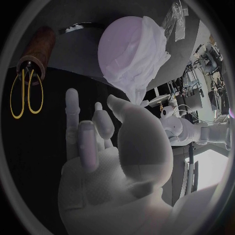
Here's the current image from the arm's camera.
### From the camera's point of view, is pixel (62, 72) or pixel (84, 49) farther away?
Pixel (62, 72).

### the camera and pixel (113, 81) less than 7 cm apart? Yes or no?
No.

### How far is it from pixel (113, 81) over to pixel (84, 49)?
16.3 cm.

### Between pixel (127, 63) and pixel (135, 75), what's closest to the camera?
Pixel (127, 63).

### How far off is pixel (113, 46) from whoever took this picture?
9.9 cm.

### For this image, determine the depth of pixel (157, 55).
10.7 cm.

